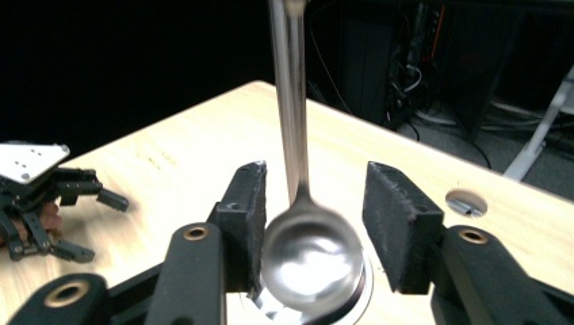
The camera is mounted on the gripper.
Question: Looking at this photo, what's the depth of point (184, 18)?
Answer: 115.2 cm.

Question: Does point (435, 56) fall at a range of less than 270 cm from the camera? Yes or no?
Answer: Yes.

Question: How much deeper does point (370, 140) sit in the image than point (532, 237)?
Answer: 17.1 cm.

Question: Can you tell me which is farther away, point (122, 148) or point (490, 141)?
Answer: Point (490, 141).

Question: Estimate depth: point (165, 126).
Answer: 60.3 cm.

